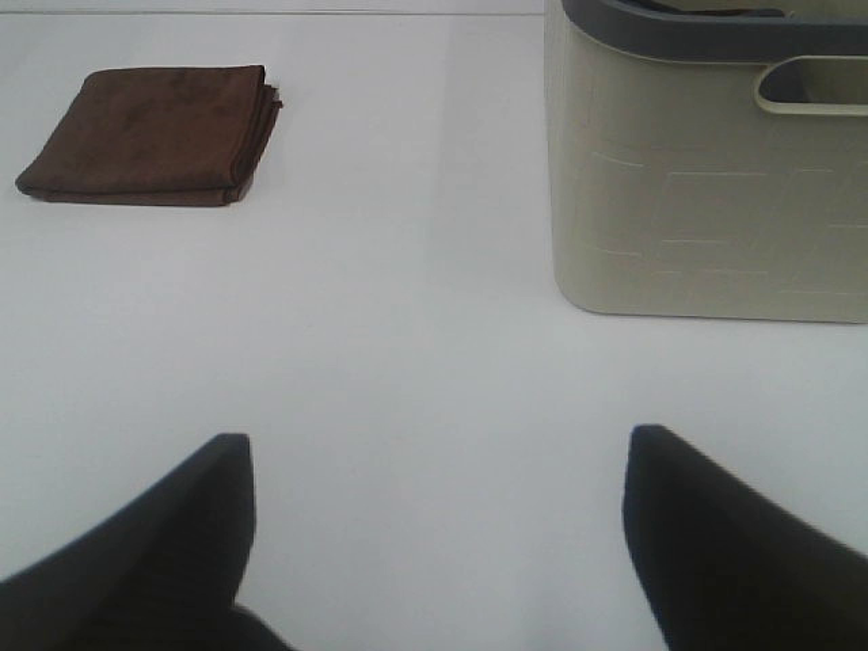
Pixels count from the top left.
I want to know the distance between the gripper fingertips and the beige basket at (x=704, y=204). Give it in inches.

11.1 inches

